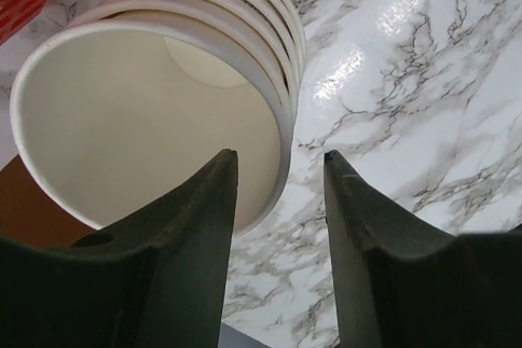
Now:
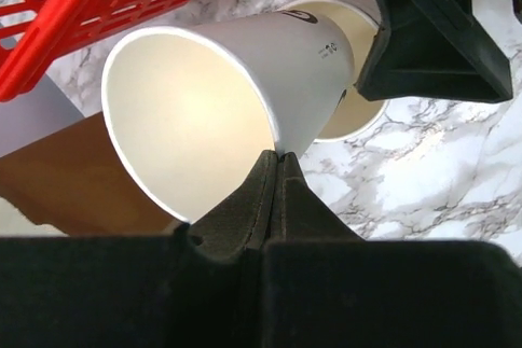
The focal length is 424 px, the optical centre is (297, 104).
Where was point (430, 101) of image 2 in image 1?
[396, 82]
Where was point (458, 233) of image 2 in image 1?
[442, 213]
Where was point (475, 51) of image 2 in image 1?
moved
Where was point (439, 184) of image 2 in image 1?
[416, 169]
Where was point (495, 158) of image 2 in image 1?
[476, 131]
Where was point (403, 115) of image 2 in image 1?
[366, 103]
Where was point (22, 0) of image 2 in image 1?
out of view
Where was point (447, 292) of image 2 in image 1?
on the gripper
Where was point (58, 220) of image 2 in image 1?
out of view
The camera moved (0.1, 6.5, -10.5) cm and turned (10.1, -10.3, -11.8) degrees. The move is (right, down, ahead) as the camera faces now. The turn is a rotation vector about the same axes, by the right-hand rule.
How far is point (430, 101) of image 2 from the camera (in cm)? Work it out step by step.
In image 1: (396, 82)
Lens distortion: small
With the camera's turn undone = (396, 82) rotated by (-10.1, 10.3, 11.8) degrees = (477, 188)
Parallax in y = 188 - 101 = 87 px
Pixels from centre = 188 - 104 = 84 px
Depth = (focal length * move down - pixels from centre * move ahead) / parallax = (424 * 6.5 - 84 * (-10.5)) / 87 = (2756 - (-882)) / 87 = 3638 / 87 = 41.8 cm
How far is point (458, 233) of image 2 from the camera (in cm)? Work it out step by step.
In image 1: (442, 213)
Lens distortion: small
With the camera's turn undone = (442, 213) rotated by (-10.1, 10.3, 11.8) degrees = (509, 351)
Parallax in y = 351 - 233 = 118 px
Pixels from centre = 351 - 104 = 247 px
Depth = (focal length * move down - pixels from centre * move ahead) / parallax = (424 * 6.5 - 247 * (-10.5)) / 118 = (2756 - (-2593.5)) / 118 = 5349.5 / 118 = 45.3 cm
